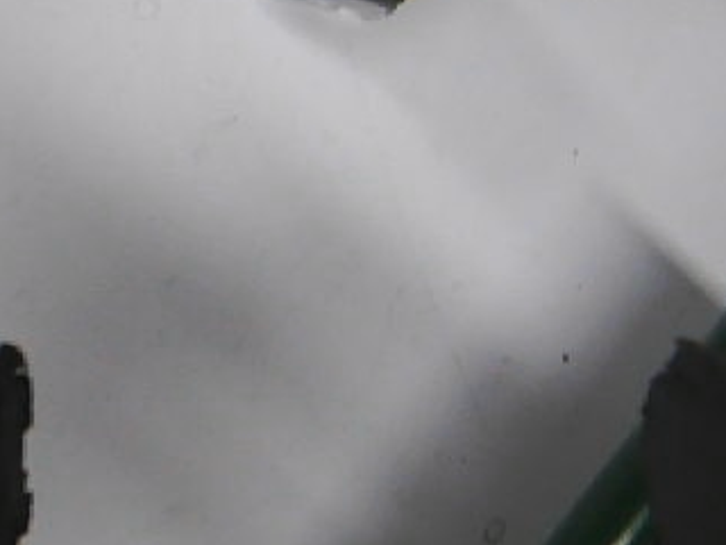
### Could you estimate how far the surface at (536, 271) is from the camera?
25.9 centimetres

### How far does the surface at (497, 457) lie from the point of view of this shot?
26.0 centimetres

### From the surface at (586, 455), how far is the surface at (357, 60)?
10.6 centimetres

